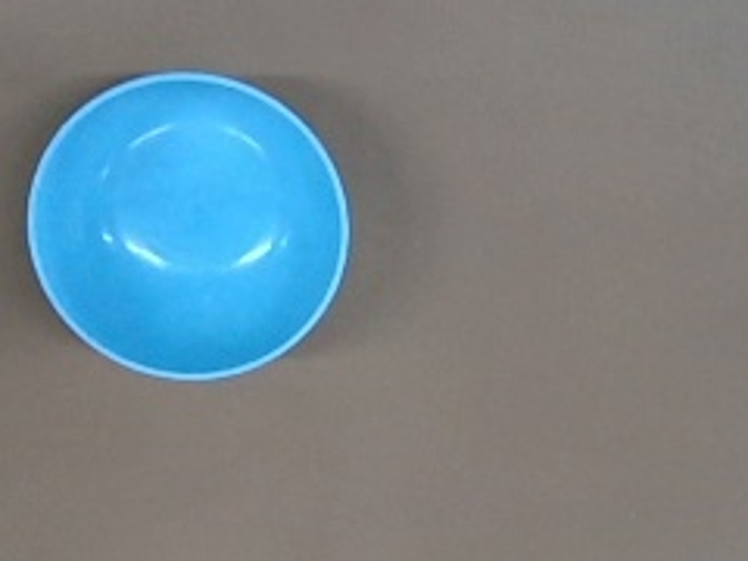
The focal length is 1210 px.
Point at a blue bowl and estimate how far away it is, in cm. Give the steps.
Position in the image: (188, 229)
Opposite edges: (29, 225), (347, 225)
Size in the image = 347 − 29 = 318 px
Actual size ≈ 13.6 cm
Distance = focal length × actual size / size in the image = 1210 × 13.6 / 318 = 51.7 cm
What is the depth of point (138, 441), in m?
0.602
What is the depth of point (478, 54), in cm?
53.9
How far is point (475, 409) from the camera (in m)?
0.596
